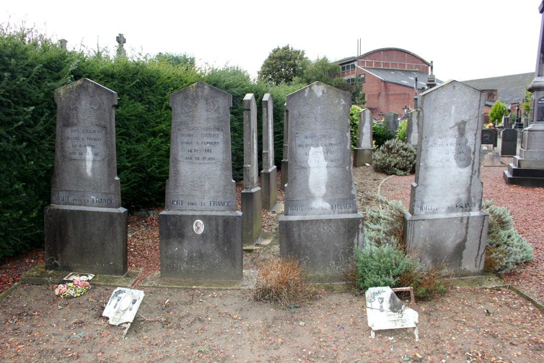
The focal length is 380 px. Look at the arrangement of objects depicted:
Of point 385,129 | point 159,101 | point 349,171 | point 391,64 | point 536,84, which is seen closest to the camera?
point 349,171

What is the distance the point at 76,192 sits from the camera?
4.59 m

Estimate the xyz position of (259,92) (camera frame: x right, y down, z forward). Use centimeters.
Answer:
(-43, -295, 1255)

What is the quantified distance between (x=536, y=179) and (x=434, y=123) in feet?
23.0

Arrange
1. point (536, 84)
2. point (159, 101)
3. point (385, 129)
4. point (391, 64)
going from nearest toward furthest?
1. point (159, 101)
2. point (536, 84)
3. point (385, 129)
4. point (391, 64)

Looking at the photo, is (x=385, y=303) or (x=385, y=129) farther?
(x=385, y=129)

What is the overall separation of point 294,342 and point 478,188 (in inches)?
114

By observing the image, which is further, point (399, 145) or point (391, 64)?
point (391, 64)

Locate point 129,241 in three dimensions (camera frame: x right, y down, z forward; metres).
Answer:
(-2.40, 1.01, 6.33)

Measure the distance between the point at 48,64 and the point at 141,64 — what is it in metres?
2.03

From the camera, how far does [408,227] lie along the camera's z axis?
14.8 feet

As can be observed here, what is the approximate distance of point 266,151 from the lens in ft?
27.0

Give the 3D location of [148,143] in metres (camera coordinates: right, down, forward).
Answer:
(-2.28, -0.70, 6.99)

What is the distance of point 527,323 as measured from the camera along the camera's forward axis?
3.57m

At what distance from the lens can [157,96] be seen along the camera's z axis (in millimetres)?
7363

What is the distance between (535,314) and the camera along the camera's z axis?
371cm

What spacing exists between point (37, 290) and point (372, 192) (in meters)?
7.92

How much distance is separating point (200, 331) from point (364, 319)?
1595 millimetres

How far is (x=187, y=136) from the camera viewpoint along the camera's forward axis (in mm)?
4469

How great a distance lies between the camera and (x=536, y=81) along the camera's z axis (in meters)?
9.80

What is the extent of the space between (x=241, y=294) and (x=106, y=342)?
56.3 inches

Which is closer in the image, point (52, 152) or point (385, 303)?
point (385, 303)

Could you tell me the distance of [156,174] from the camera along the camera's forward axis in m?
7.16
